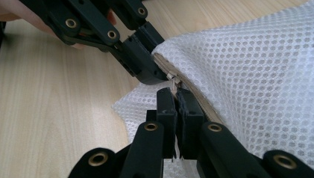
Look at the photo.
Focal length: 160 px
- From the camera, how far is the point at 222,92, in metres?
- 0.100 metres
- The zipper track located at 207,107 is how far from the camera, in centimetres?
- 9.0 centimetres
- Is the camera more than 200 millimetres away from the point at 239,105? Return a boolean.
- false
